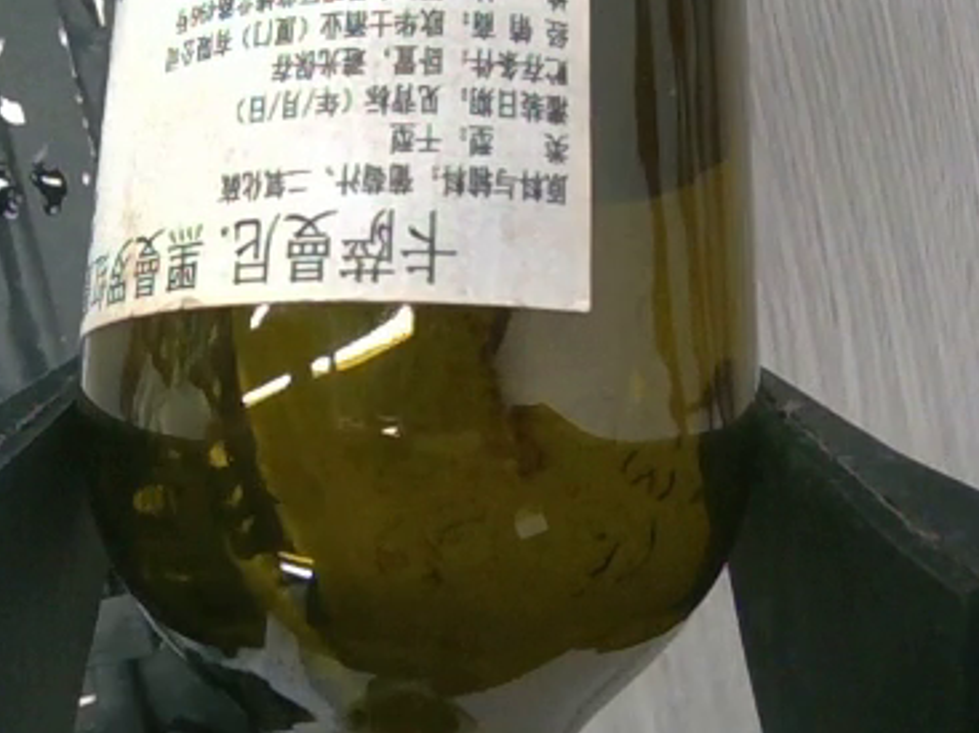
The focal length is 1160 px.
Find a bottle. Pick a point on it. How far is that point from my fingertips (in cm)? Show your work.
Where the fingertips would meet: pixel (416, 381), depth: about 14.9 cm
Bottle: pixel (425, 358), depth: about 9.5 cm
Ahead = object depth - fingertip depth = 9.5 - 14.9 = -5.4 cm
Right of the fingertips: about 0.2 cm
Down from the fingertips: about -0.8 cm
Straight-line distance = sqrt(ahead^2 + right^2 + down^2) = sqrt((-5.4)^2 + 0.2^2 + (-0.8)^2) = 5.5 cm
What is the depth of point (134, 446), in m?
0.10
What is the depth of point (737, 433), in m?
0.11
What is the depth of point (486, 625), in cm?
9.6
